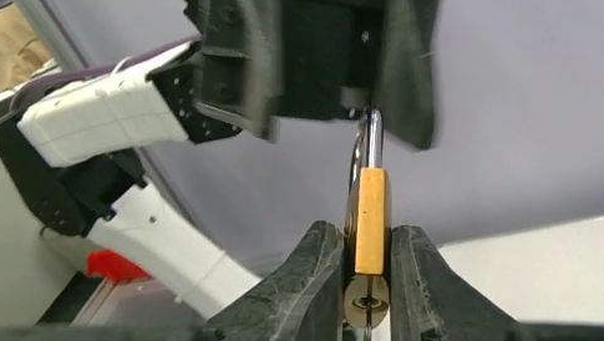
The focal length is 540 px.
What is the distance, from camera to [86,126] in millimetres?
450

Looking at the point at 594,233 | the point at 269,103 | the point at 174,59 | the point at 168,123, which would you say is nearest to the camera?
the point at 269,103

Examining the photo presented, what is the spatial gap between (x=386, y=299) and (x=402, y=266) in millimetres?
23

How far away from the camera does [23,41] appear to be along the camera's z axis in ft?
4.712

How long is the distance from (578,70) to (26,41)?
1.322 meters

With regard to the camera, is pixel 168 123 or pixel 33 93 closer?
pixel 168 123

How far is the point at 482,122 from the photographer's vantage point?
701mm

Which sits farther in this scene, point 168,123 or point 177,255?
point 177,255

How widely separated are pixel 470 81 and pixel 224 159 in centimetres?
38.8

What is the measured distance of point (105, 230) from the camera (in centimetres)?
52.1

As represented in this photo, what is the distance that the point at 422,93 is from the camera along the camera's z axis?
0.560ft

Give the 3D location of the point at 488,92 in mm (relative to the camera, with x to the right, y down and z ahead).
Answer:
(244, -102, 674)

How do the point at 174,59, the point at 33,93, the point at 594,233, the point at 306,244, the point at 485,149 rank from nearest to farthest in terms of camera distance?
the point at 306,244
the point at 174,59
the point at 33,93
the point at 594,233
the point at 485,149

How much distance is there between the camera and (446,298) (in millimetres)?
86

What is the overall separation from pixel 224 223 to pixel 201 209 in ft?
0.147

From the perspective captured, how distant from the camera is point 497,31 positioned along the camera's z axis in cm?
62.7

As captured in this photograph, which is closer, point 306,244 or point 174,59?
point 306,244

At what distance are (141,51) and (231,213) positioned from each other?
29.5cm

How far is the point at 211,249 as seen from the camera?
1.815ft

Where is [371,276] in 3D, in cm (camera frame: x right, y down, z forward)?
(1.6, 2.5, 12.4)

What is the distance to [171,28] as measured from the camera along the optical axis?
2.375ft

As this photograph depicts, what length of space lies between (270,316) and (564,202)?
76.1cm

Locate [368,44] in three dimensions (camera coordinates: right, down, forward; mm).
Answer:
(28, -53, 223)
